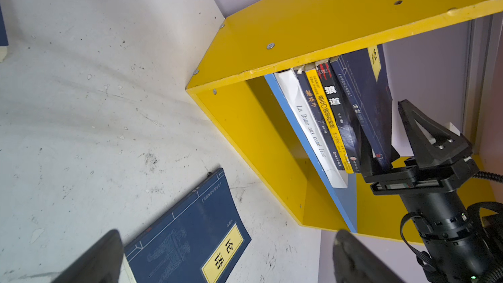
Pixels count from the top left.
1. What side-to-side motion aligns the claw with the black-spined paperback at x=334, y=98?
123 mm to the right
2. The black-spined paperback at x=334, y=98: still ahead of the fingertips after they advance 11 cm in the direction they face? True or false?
True
